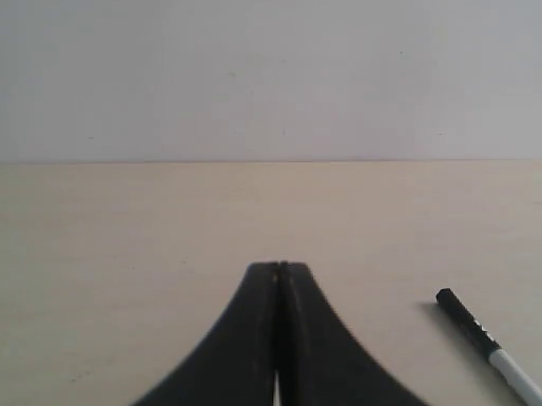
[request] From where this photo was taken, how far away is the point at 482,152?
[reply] About 31.4 in.
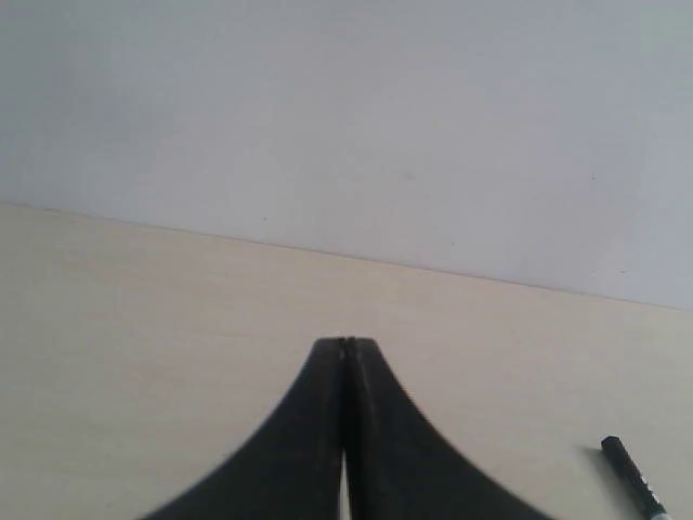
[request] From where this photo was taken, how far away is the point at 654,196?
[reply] About 27.3 in.
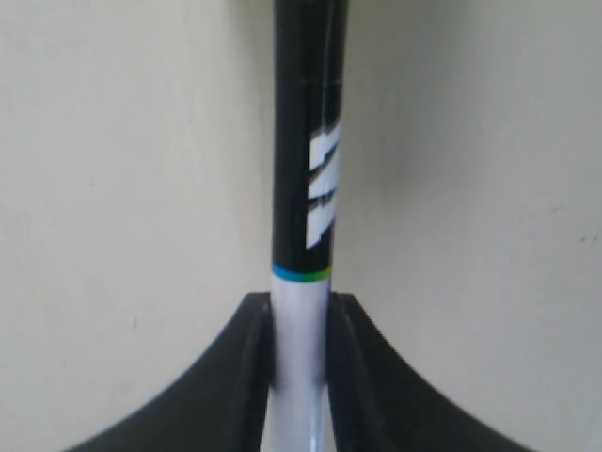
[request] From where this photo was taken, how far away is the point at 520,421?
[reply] About 7.7 in.
